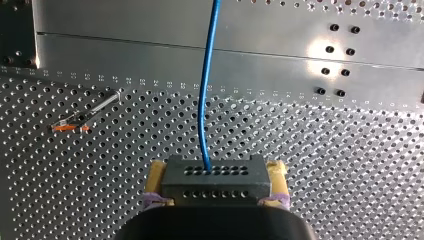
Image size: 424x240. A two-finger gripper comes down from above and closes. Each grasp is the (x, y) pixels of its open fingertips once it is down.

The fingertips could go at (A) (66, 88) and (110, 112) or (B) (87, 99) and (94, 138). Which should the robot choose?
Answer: B

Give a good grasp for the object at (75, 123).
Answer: [[77, 105], [80, 131]]

